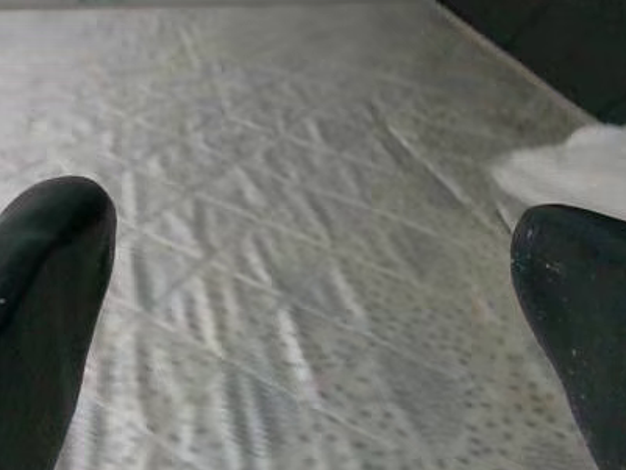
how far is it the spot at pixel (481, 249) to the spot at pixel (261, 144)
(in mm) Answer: approx. 326 millimeters
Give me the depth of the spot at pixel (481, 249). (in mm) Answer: approx. 743 millimeters
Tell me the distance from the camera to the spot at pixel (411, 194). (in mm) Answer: approx. 812 millimeters
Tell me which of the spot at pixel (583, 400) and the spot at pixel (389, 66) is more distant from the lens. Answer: the spot at pixel (389, 66)
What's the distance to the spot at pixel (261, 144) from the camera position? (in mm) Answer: approx. 871 millimeters
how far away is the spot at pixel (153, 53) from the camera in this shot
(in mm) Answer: approx. 1071 millimeters
